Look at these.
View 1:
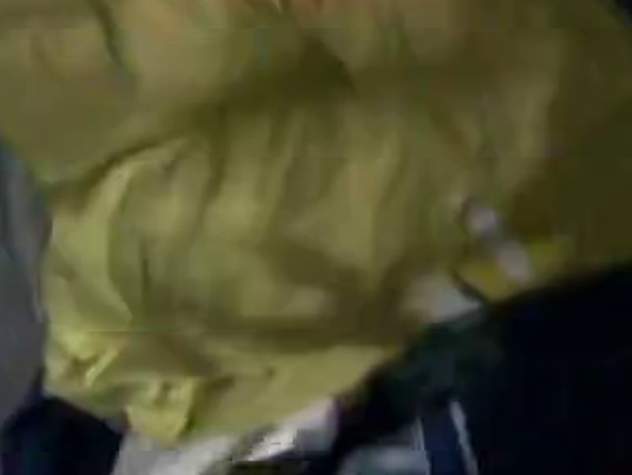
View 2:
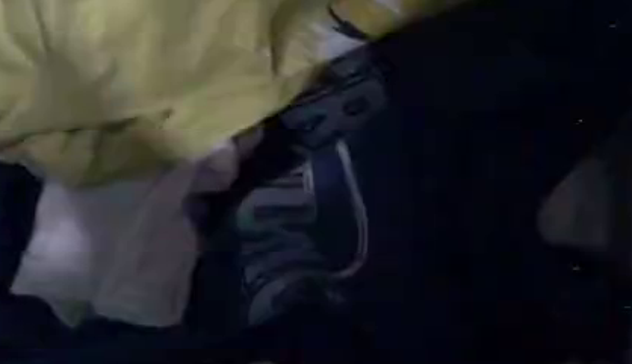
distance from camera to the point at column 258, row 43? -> About 226mm.
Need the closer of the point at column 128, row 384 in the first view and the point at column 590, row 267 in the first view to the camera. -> The point at column 590, row 267 in the first view.
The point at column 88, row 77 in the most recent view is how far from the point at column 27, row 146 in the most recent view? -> About 46mm.
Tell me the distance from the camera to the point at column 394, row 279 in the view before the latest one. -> About 279mm.
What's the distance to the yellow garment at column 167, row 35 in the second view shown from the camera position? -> About 230mm.
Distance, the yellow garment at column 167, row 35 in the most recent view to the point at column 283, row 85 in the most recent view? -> About 54mm.
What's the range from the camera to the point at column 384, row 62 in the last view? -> About 220mm.
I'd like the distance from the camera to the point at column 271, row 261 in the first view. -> About 294mm.
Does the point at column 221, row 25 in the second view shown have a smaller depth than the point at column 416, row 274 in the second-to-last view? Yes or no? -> Yes.
